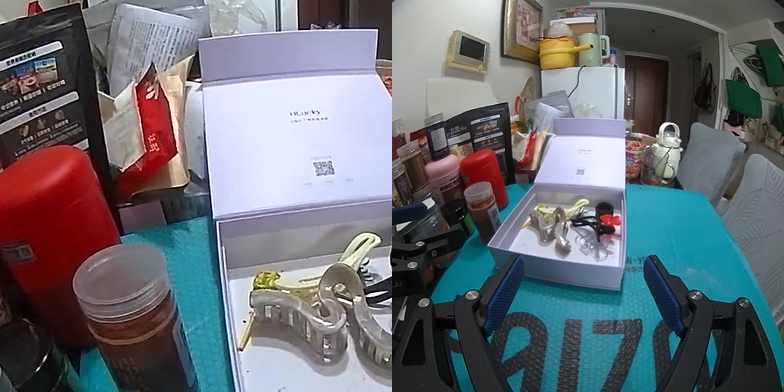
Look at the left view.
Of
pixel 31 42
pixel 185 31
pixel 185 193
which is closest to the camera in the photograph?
pixel 31 42

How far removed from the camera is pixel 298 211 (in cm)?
39.8

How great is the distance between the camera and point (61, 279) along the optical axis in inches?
13.22

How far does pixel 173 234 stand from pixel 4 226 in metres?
0.204

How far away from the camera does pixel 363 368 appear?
293mm

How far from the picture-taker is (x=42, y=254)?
32.4 centimetres

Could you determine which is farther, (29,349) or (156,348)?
(29,349)

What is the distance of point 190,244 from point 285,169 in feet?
0.407

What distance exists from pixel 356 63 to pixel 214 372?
41.5 cm

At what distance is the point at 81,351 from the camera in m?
0.364

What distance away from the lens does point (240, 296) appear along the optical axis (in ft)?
1.276

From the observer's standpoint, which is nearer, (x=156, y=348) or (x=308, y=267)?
(x=156, y=348)

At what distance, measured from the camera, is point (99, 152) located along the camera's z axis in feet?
1.504

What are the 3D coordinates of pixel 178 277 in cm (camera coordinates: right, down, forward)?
(-1.7, 7.7, 42.9)

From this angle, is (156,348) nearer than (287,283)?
Yes

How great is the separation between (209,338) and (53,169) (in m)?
0.182

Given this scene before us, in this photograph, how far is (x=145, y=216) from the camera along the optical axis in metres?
0.494

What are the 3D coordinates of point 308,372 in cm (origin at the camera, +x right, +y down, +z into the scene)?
(7.9, 12.8, 30.2)

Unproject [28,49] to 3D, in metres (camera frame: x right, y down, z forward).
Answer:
(-0.163, -0.141, 0.392)

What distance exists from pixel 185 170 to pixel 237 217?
0.326 ft

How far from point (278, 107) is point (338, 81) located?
0.093m

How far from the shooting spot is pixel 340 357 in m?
0.308

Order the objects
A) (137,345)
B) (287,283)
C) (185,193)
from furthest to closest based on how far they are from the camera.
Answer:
(185,193) → (287,283) → (137,345)
